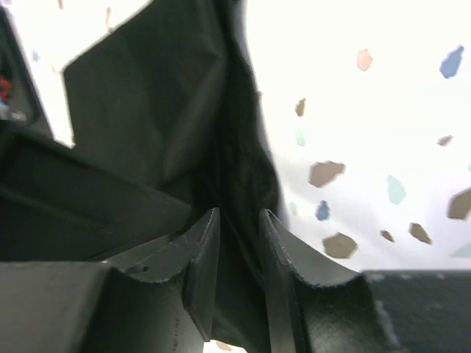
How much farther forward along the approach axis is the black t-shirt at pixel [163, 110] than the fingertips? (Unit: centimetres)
5.9 cm

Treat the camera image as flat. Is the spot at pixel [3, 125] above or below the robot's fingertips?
above

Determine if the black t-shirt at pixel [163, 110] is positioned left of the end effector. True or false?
true

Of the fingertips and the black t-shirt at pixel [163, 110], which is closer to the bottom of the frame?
the fingertips

